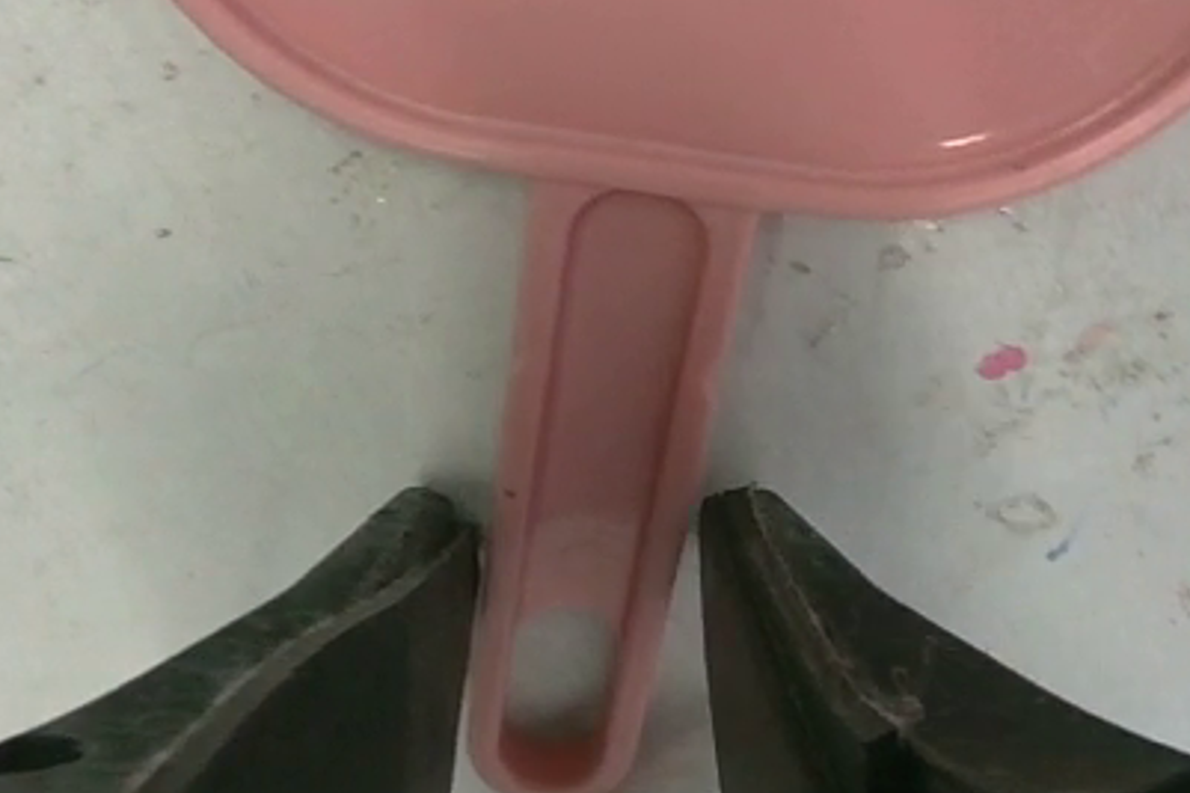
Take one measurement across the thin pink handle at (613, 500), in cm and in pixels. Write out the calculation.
True span ≈ 2.2 cm
Endpoints: (500, 485), (694, 512)
Span in pixels = √((694 − 500)² + (512 − 485)²) = 196 px
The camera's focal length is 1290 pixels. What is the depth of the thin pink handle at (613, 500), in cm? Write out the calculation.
Depth = focal length × true span ÷ span in pixels = 1290 × 2.2 ÷ 196 = 14.5 cm
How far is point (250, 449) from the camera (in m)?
0.15
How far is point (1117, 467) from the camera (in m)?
0.15
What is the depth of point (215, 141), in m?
0.13
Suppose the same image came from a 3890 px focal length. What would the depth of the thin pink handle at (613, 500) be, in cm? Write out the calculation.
Depth = focal length × true span ÷ span in pixels = 3890 × 2.2 ÷ 196 = 43.7 cm
